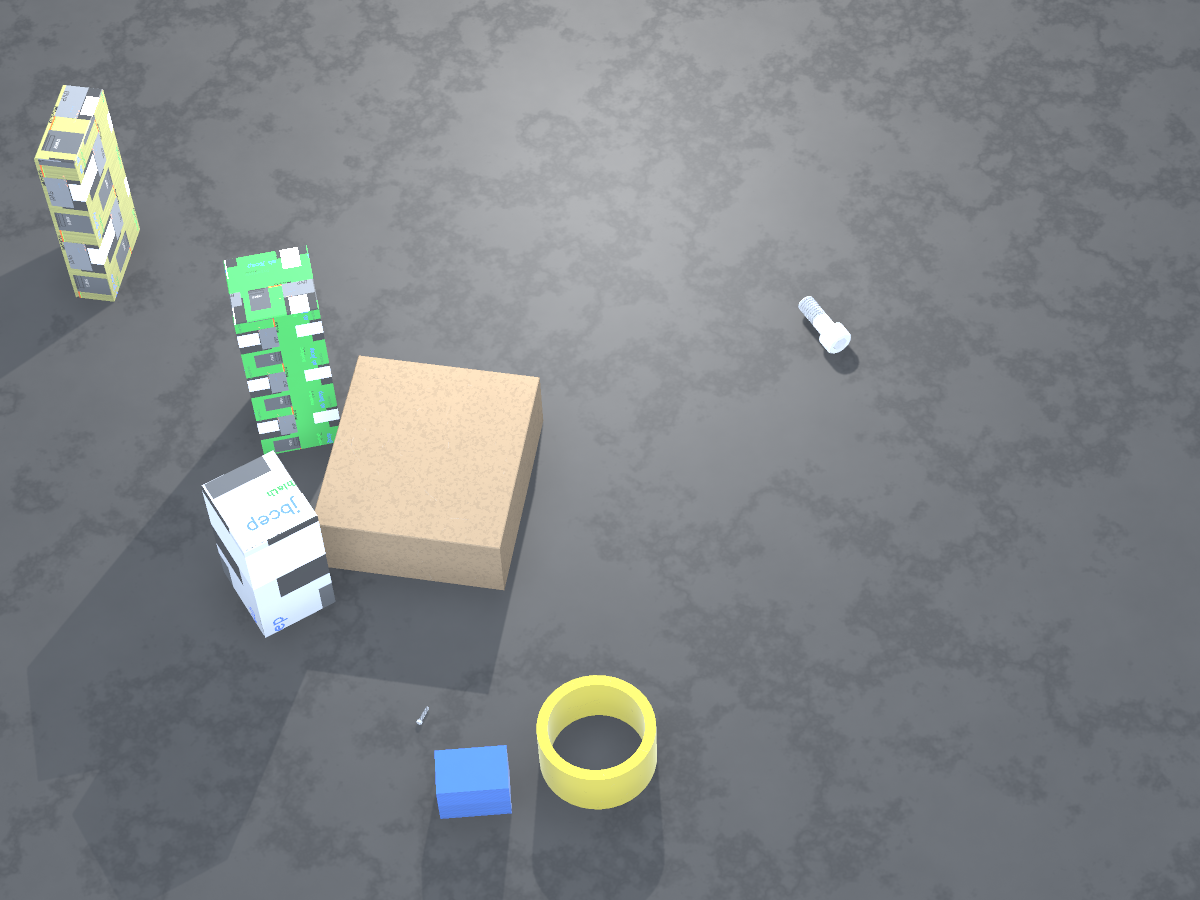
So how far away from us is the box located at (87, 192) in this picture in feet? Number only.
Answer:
7.5
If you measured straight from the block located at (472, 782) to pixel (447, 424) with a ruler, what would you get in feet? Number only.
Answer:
1.1
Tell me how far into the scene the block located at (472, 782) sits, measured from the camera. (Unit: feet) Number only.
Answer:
6.8
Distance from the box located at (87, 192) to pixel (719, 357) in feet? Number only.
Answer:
1.9
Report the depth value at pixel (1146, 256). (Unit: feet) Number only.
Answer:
7.9
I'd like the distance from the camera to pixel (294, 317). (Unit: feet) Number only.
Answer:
7.1
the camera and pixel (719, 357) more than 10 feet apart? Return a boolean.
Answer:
False
